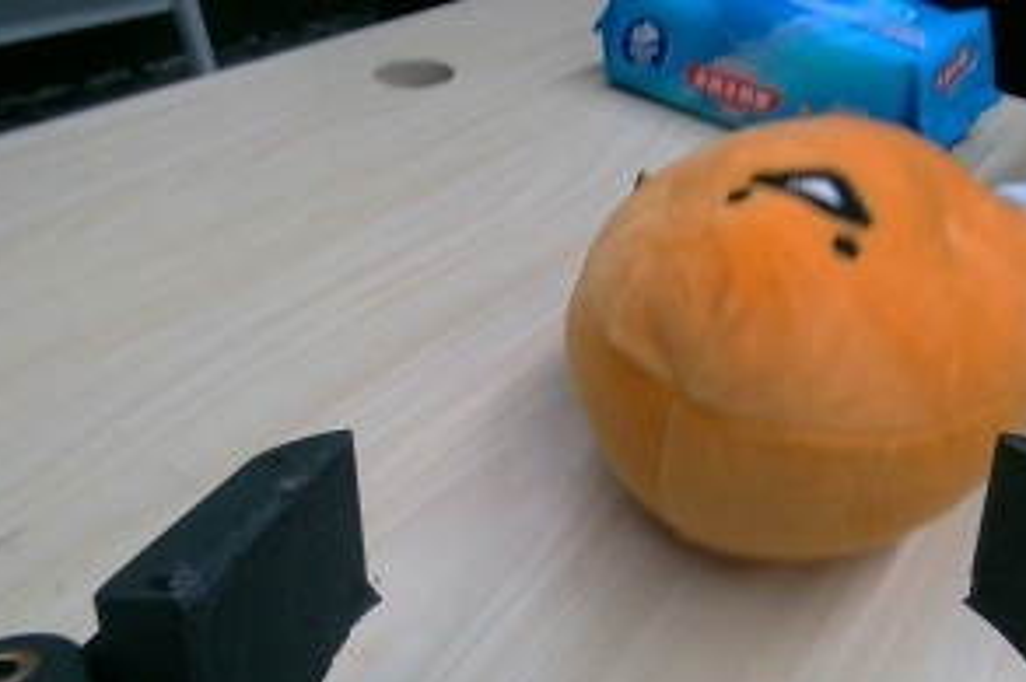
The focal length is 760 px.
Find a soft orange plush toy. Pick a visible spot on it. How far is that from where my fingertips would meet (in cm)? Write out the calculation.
Where the fingertips would meet: pixel (667, 470), depth ≈ 11.4 cm
Soft orange plush toy: pixel (817, 309), depth ≈ 15.5 cm
Forward = object depth − fingertip depth = 15.5 − 11.4 = 4.1 cm
Right of the fingertips ≈ 3.4 cm
Down from the fingertips ≈ -3.0 cm
Distance = √(forward² + right² + down²) = √(4.1² + 3.4² + (-3.0)²) = 6.1 cm
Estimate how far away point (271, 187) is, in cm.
36.3
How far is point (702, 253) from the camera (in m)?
0.162
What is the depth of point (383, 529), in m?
0.222
